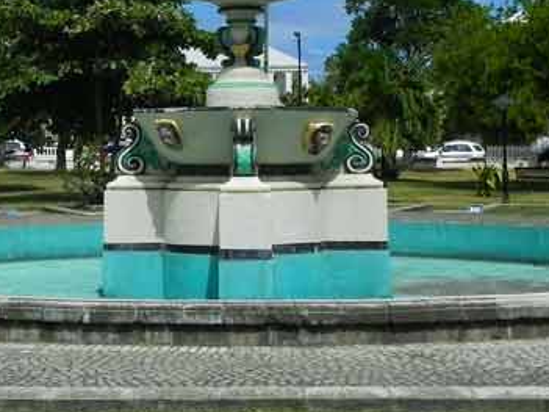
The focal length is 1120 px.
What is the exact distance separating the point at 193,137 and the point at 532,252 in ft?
20.7

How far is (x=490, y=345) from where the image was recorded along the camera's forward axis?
8.92 meters

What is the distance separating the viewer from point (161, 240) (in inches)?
494

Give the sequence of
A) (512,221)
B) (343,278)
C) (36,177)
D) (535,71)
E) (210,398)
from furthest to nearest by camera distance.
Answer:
(36,177), (535,71), (512,221), (343,278), (210,398)

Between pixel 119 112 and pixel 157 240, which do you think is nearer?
pixel 157 240

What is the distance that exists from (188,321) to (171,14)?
70.3 feet

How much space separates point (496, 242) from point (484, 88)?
23253 mm

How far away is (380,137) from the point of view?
130 feet

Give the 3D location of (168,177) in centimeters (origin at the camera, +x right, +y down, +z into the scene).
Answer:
(-120, -32, 1266)

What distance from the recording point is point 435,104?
42.8 m

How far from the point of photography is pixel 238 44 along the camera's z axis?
13406mm

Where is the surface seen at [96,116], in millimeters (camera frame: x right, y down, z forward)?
(-5018, -2506, 31381)

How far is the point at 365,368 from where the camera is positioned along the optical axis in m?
8.03

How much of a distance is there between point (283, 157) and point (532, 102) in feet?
84.7

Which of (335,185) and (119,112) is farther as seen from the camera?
(119,112)

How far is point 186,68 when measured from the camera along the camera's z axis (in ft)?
97.7

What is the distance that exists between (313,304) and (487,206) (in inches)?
742

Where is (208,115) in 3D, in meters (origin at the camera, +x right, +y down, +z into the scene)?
(-0.71, -0.98, 12.03)

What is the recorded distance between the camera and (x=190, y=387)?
6794 millimetres

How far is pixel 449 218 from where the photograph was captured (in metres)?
20.1

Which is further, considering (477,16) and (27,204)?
(477,16)

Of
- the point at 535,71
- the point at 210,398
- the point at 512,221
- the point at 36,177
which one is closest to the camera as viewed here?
the point at 210,398

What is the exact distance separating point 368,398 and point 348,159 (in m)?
6.44
